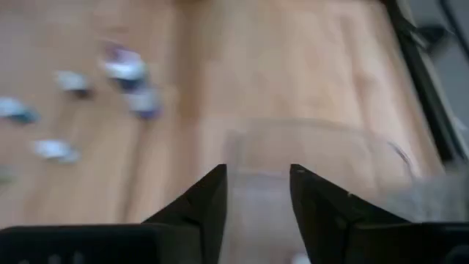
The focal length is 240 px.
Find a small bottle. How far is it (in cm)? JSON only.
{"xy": [124, 64], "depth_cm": 23.4}
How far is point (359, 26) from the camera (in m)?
0.42
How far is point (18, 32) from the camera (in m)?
0.36
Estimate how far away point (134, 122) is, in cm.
31.3
